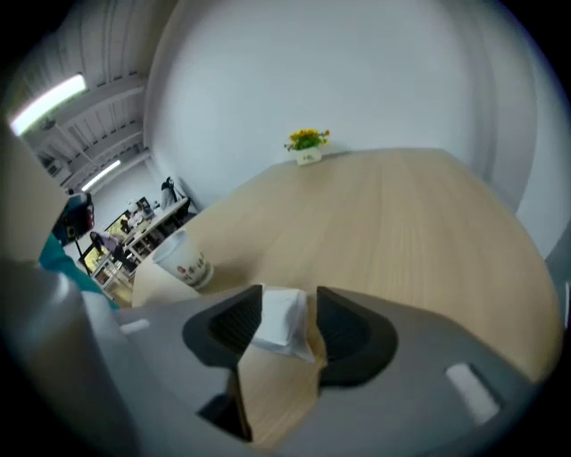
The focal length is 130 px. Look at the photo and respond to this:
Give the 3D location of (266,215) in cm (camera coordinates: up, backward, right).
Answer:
(2.3, -33.1, -5.1)

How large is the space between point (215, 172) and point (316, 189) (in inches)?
55.69

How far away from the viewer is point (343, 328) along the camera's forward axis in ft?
0.202

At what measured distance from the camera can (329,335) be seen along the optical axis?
72mm

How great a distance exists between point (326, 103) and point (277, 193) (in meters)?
0.538

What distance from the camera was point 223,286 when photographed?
197 millimetres

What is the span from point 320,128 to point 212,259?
0.757m

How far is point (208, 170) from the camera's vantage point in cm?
139.4

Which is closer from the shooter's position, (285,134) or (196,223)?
(196,223)

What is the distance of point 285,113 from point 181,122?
1391 mm

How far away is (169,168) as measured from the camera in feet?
6.619

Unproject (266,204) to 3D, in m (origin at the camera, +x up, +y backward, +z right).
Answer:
(0.058, -0.383, -0.059)

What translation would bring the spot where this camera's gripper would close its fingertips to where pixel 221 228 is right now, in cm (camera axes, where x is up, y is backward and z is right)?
(4.1, -25.3, -17.8)

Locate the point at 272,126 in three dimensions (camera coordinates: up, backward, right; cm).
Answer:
(61.8, -73.0, -8.8)

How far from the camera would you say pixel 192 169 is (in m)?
1.563

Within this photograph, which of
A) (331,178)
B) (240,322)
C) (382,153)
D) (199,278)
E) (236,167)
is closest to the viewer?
(240,322)

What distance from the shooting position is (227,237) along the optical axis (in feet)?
1.012

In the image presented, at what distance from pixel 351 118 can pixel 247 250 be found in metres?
0.710

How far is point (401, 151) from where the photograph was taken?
0.420 meters

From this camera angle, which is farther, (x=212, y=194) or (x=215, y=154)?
(x=212, y=194)

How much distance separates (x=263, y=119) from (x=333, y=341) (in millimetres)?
1010

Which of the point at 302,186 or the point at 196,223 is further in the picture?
the point at 196,223

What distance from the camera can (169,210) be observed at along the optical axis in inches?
48.58

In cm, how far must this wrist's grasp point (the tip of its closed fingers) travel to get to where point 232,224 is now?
29.4

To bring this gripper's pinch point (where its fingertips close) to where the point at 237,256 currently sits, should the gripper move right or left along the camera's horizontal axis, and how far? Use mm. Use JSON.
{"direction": "left", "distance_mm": 86}

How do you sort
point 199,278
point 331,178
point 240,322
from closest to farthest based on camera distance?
point 240,322
point 199,278
point 331,178

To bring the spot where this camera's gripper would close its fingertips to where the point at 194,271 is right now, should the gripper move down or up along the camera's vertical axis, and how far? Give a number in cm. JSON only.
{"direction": "down", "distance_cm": 3.1}
